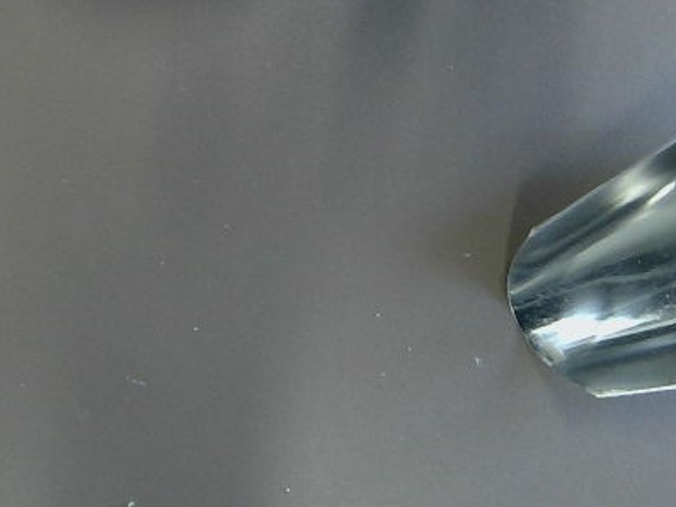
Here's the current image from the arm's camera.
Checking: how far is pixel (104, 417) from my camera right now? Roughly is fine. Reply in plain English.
Pixel (104, 417) lies at roughly 0.32 meters from the camera.
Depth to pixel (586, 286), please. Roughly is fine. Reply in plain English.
Relative to the camera, pixel (586, 286) sits at a depth of 0.32 meters.
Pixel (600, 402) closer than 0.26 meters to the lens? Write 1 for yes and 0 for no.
0
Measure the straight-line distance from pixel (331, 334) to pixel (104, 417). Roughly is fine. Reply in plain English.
From pixel (331, 334) to pixel (104, 417) it is 0.10 meters.
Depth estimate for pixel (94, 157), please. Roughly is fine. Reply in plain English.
The image puts pixel (94, 157) at a depth of 0.32 meters.
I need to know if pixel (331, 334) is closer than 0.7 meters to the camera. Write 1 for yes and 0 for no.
1
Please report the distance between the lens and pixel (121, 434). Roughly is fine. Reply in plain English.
The z-distance from the camera to pixel (121, 434) is 0.32 meters.
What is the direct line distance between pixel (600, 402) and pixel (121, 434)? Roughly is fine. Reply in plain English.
Between pixel (600, 402) and pixel (121, 434), the distance is 0.20 meters.
